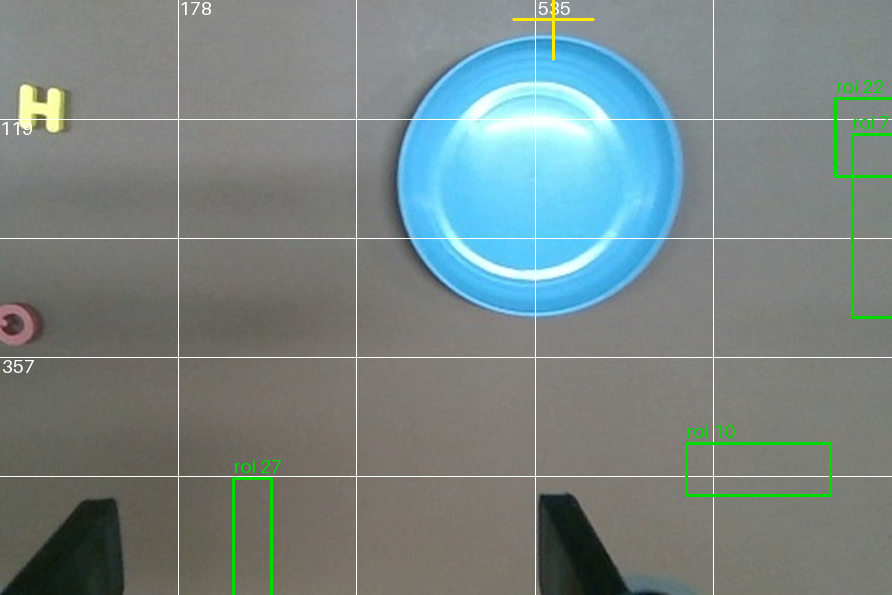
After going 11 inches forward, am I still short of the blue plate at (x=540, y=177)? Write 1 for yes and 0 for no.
1

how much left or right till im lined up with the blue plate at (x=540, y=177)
right by 5.2 inches

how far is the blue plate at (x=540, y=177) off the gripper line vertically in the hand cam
up by 2.7 inches

